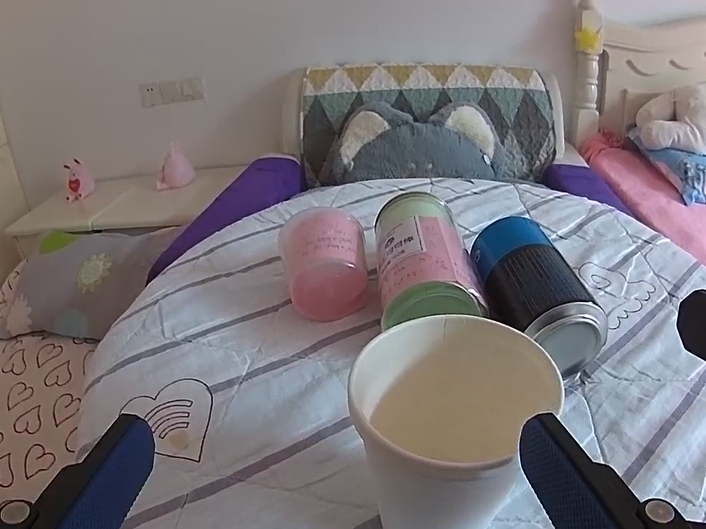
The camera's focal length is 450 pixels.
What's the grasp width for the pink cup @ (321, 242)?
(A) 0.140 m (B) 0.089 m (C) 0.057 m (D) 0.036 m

C

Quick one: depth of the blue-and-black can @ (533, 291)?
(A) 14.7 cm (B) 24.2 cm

B

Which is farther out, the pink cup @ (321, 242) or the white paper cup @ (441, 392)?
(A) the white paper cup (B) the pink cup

B

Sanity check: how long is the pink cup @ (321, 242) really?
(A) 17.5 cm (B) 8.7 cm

B

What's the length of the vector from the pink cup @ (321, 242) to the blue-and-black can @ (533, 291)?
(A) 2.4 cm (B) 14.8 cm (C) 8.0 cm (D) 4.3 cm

B

